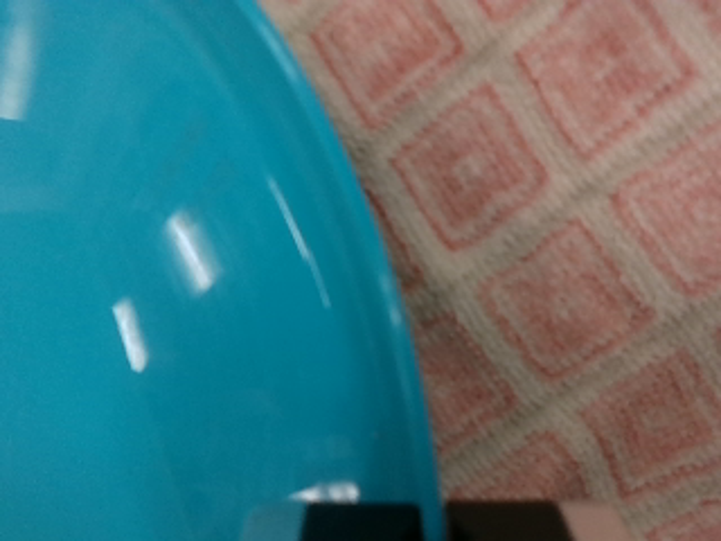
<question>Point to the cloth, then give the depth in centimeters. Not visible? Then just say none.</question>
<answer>(564, 204), 9 cm</answer>
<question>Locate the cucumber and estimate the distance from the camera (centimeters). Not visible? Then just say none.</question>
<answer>none</answer>
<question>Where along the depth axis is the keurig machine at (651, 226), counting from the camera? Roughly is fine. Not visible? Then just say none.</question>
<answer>none</answer>
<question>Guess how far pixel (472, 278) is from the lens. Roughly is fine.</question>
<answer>The depth is 10 cm.</answer>
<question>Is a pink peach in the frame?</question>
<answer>no</answer>
